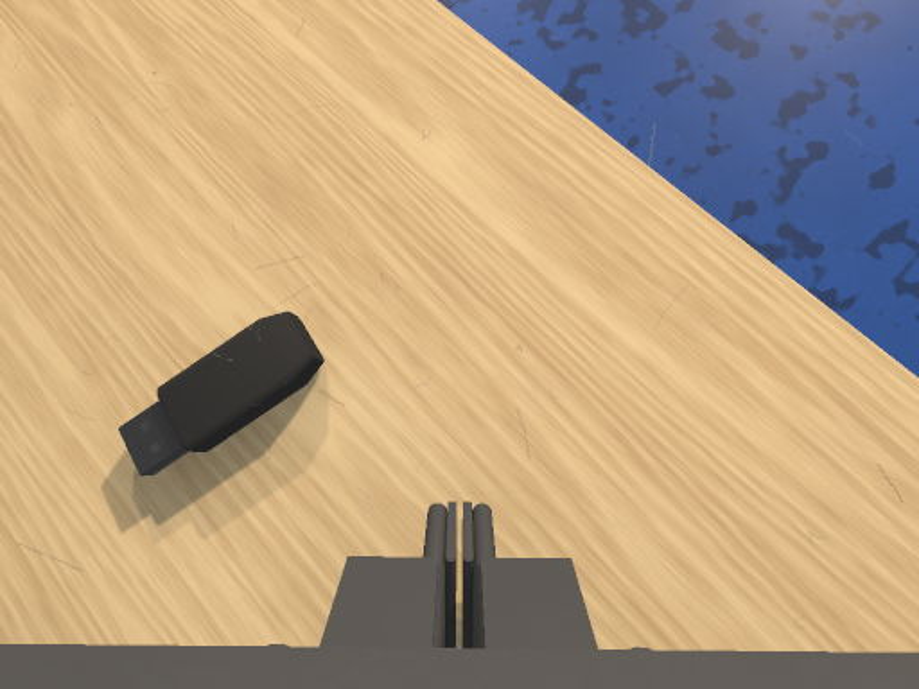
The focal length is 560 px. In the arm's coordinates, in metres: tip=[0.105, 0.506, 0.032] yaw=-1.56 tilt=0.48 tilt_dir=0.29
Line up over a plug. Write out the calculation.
Plug: at (223, 392)
Spot straight below the gripper: (464, 540)
Gap right in the image ~ -0.049 m
Gap up in the image ~ 0.030 m
Image right, in the arm's axes = (cos(yaw), sin(yaw)) = (cos(-1.56), sin(-1.56)) = (0.011, -1.000)
Image up, in the arm's axes = (-sin(yaw), cos(yaw)) = (1.000, 0.011)
Move = gap right * image right + gap up * image up = -0.049 * (0.011, -1.000) + 0.030 * (1.000, 0.011) = (0.029, 0.049) m
New position = tip + move = (0.105, 0.506) + (0.029, 0.049) = (0.134, 0.555) m
Distance to move = sqrt(0.029**2 + 0.049**2) = 0.057 m
Lined up before the move (within 0.02 m)? 0.057 >= 0.02, so no
